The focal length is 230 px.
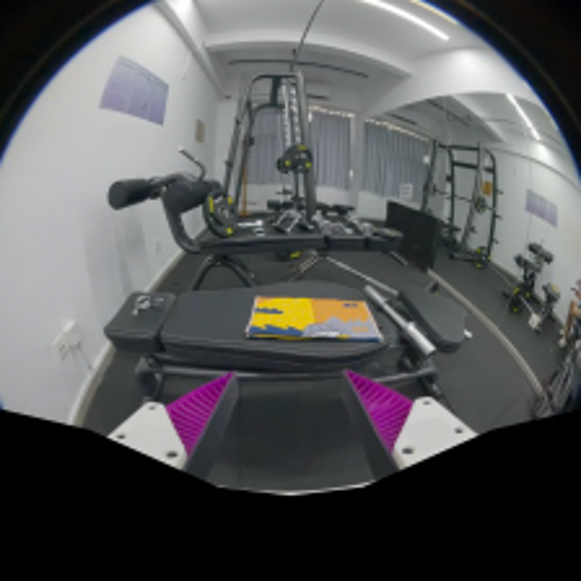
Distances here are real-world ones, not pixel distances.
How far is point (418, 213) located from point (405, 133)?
3647 mm

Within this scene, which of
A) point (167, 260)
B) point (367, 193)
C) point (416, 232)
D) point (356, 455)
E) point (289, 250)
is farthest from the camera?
point (367, 193)

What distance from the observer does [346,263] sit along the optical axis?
2579 millimetres

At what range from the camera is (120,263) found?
1183 millimetres

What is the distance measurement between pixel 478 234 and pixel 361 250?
3880 millimetres

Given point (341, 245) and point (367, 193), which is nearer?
point (341, 245)

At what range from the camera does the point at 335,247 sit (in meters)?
1.230

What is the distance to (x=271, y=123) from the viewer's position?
3.856 meters

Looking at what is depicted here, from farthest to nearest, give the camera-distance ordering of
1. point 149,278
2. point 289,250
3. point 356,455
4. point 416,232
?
point 416,232 > point 149,278 > point 289,250 > point 356,455

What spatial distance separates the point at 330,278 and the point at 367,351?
1641 millimetres

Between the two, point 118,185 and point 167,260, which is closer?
point 118,185

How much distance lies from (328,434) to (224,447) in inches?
17.16

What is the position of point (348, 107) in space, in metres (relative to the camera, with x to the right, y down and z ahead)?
(1.241, -3.900, 3.539)

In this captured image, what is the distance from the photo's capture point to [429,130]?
3810 millimetres

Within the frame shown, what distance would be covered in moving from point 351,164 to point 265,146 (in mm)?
1982

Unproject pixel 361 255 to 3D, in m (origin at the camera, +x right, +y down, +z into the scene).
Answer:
(0.919, -0.444, 2.830)

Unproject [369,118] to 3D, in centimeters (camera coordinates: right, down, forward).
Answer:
(174.2, -380.2, 369.6)

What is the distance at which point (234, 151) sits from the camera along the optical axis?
209.9cm

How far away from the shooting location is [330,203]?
16.469 ft

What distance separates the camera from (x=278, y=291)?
771mm

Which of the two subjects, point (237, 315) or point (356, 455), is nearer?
point (237, 315)

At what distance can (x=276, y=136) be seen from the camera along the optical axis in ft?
13.211

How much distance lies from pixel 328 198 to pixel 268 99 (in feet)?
8.790
